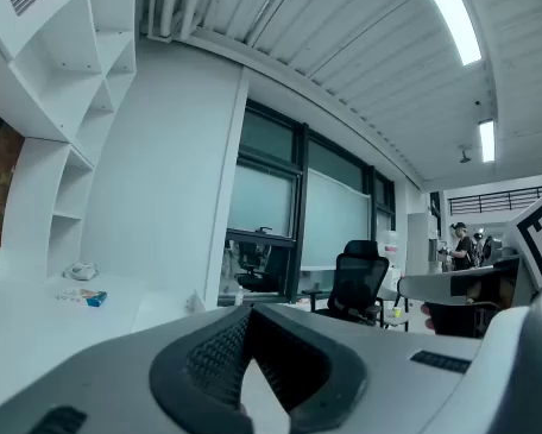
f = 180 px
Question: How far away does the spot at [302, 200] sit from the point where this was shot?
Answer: ~1.961m

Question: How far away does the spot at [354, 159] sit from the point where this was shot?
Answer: ~2.747m

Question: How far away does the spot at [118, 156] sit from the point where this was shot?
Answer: ~0.870m

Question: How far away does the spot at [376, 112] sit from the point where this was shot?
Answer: ~2.068m

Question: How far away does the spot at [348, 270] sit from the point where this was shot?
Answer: ~1.631m

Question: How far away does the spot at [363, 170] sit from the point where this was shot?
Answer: ~2.976m

